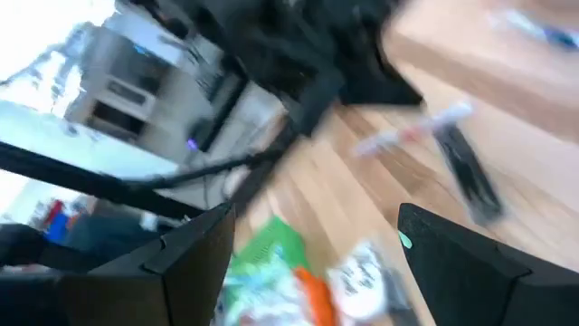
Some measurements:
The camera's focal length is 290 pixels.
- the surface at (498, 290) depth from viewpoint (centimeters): 6
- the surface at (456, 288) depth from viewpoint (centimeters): 7
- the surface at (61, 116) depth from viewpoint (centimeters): 382
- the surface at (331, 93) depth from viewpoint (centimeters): 21
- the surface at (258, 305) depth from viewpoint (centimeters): 38
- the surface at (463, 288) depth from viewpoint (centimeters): 7
